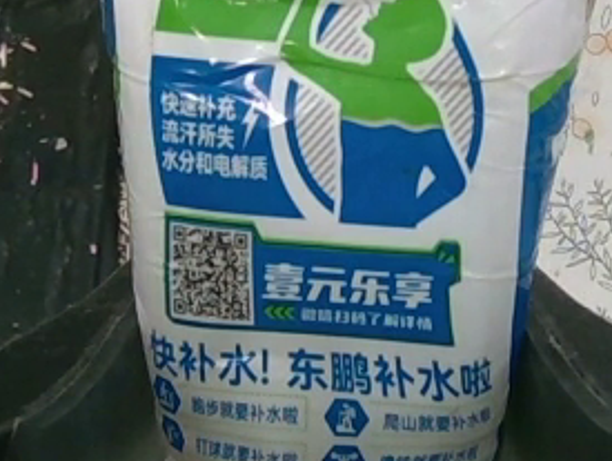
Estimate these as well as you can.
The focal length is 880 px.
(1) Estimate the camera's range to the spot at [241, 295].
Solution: around 9.5 cm
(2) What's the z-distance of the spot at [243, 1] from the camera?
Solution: around 8.6 cm
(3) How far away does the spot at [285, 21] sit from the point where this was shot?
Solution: around 8.6 cm
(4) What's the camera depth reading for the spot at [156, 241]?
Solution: around 9.6 cm
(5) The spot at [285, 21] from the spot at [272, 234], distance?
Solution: around 2.2 cm
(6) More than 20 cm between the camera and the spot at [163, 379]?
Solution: no
